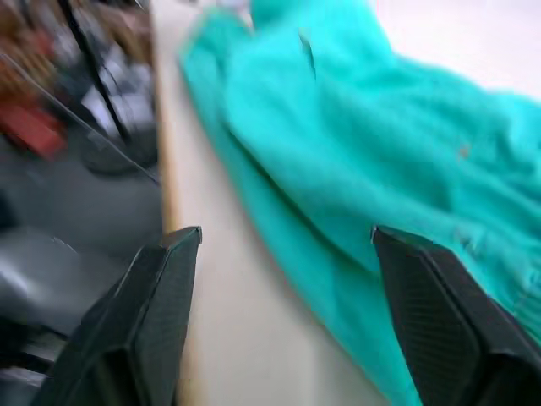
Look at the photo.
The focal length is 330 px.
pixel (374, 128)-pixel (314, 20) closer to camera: Pixel (374, 128).
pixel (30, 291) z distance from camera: 32.4 centimetres.
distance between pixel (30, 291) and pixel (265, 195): 29.7 centimetres.
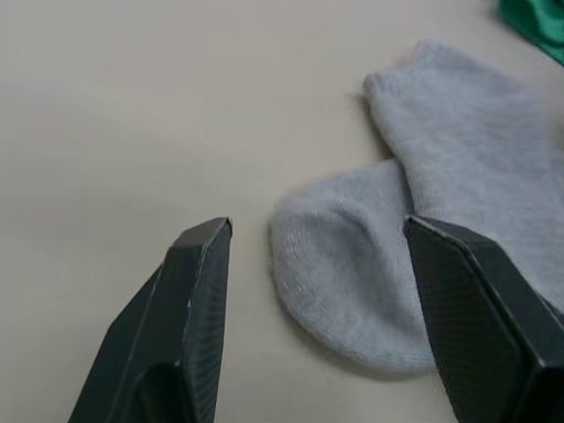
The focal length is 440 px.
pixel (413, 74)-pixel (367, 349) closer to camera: Pixel (367, 349).
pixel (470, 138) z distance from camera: 19.8 centimetres.
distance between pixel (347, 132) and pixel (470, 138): 6.5 centimetres.
